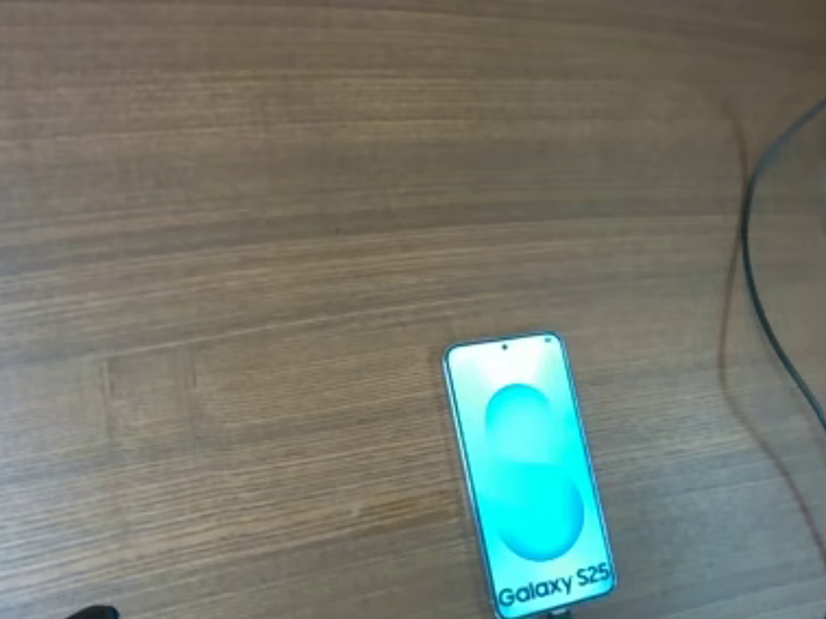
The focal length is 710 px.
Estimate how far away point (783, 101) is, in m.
0.50
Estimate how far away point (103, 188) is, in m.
0.35
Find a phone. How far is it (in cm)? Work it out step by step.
Location: (530, 480)
Edges: (499, 341), (558, 607)
Size in pixels = sqrt((558 - 499)^2 + (607 - 341)^2) = 272 px
Real size: about 14.4 cm
Distance = focal length * real size / size in pixels = 710 * 14.4 / 272 = 37.6 cm
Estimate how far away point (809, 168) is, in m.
0.50
